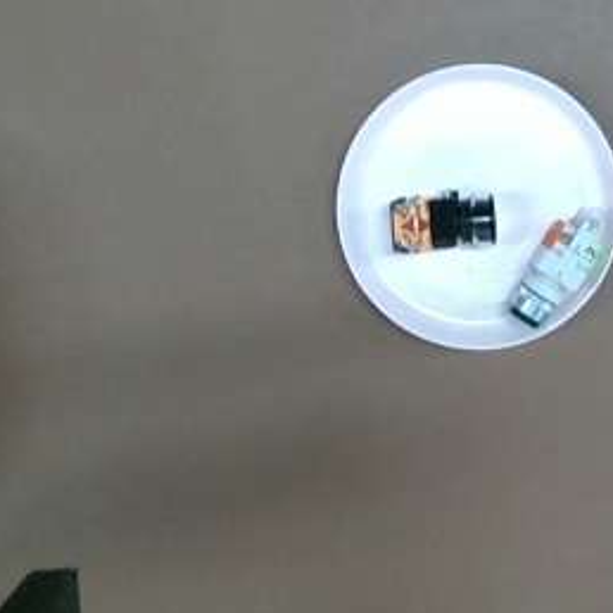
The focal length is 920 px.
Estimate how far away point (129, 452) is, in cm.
63.2
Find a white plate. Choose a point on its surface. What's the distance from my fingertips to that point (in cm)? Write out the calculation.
Where the fingertips would meet: at (350, 583), depth ≈ 16.4 cm
White plate: at (497, 131), depth ≈ 60.5 cm
Ahead = object depth - fingertip depth = 60.5 - 16.4 = 44.1 cm
Right of the fingertips ≈ 6.7 cm
Down from the fingertips ≈ -13.6 cm
Distance = sqrt(ahead^2 + right^2 + down^2) = sqrt(44.1^2 + 6.7^2 + (-13.6)^2) = 46.6 cm
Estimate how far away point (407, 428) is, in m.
0.628
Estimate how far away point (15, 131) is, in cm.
61.2
